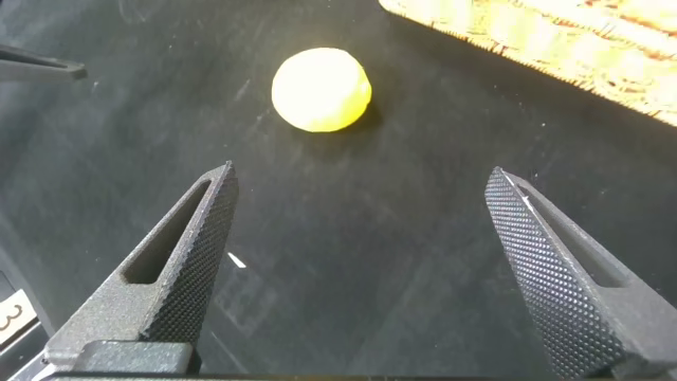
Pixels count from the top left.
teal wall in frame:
no
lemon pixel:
(322, 91)
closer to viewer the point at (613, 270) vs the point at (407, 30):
the point at (613, 270)
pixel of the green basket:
green basket not found
